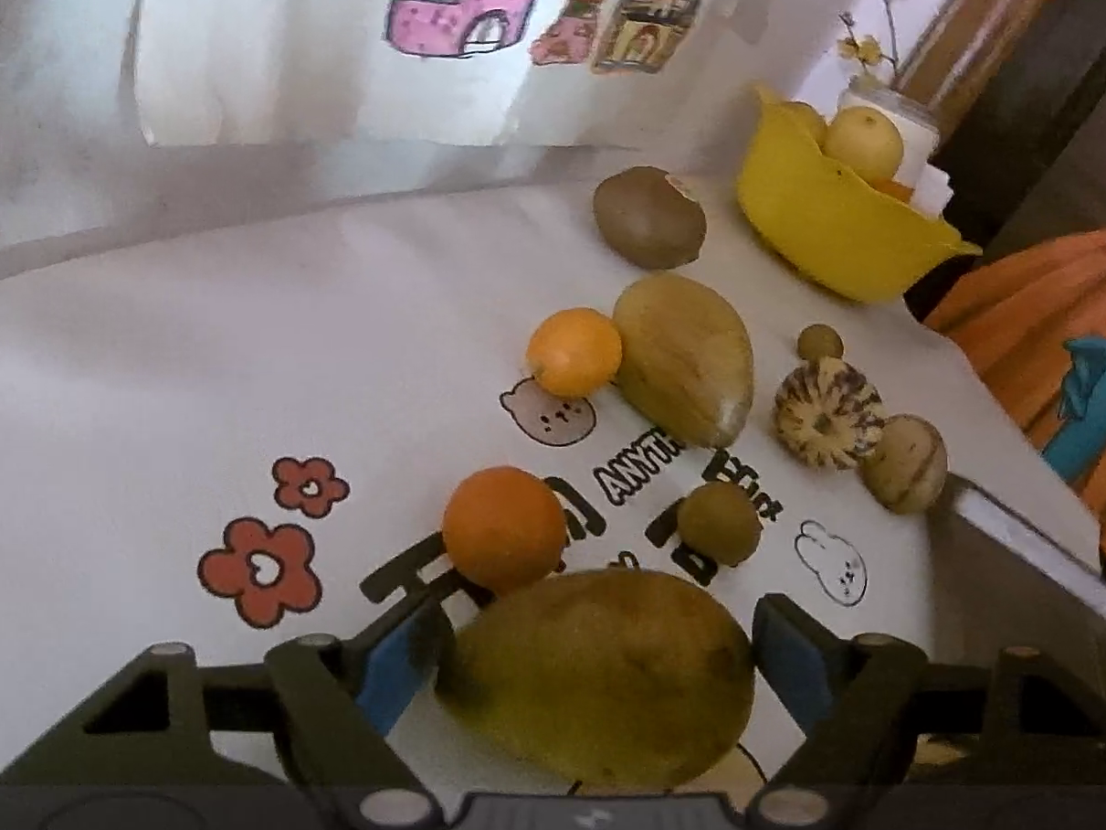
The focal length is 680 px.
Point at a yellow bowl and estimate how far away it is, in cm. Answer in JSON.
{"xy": [854, 239], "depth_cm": 44.0}
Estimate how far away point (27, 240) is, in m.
0.159
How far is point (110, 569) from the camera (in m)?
0.130
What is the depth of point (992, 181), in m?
0.678
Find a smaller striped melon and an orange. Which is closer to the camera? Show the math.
Smaller striped melon: at (905, 470), depth ≈ 31.0 cm
Orange: at (504, 528), depth ≈ 17.2 cm
Depths: 17.2 < 31.0
Closer: orange
